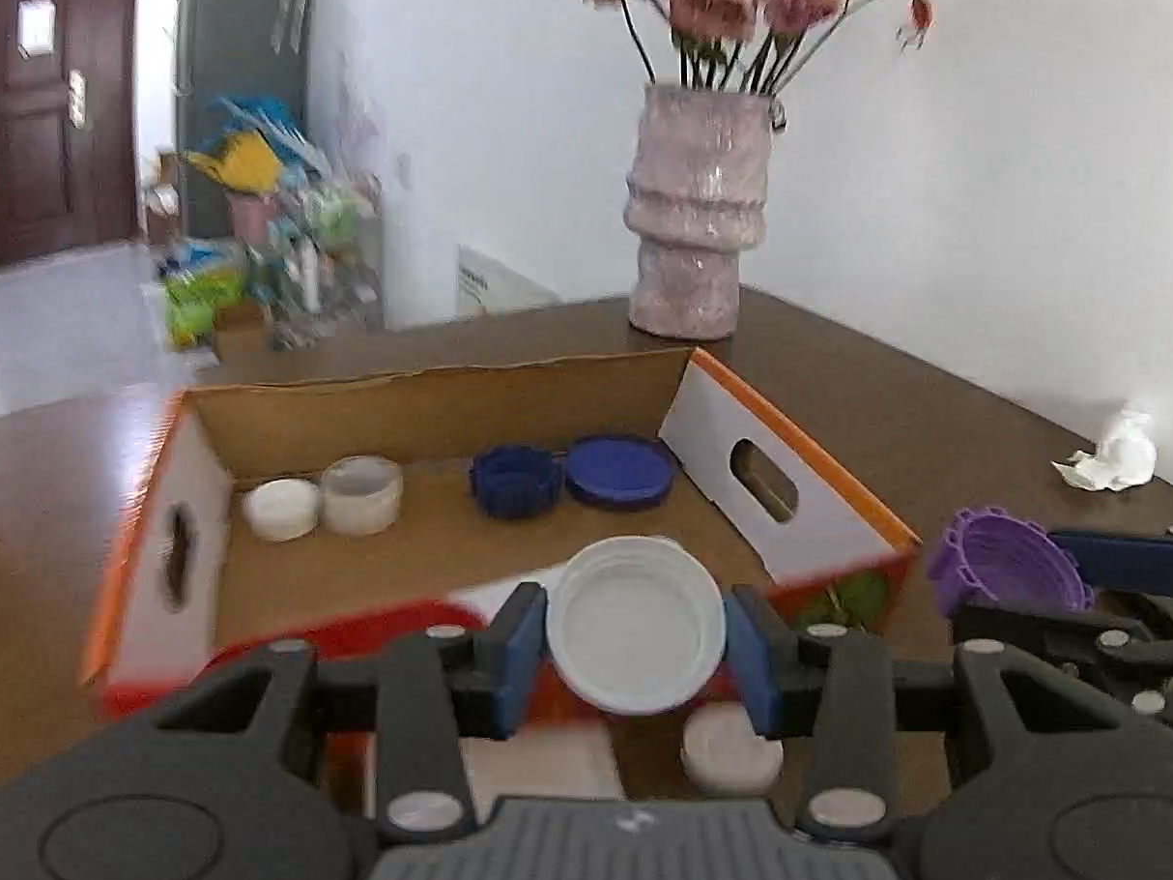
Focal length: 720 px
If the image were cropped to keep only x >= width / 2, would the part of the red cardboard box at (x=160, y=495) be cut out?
yes
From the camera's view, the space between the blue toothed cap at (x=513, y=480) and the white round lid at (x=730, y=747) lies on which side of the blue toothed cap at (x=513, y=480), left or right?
right
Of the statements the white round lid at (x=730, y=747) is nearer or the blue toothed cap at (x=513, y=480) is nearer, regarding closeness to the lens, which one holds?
the white round lid is nearer
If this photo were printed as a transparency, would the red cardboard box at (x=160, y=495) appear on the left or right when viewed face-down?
right
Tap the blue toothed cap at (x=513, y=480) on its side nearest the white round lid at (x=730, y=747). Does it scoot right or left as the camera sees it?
left
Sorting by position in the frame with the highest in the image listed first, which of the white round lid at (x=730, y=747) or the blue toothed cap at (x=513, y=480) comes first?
the blue toothed cap
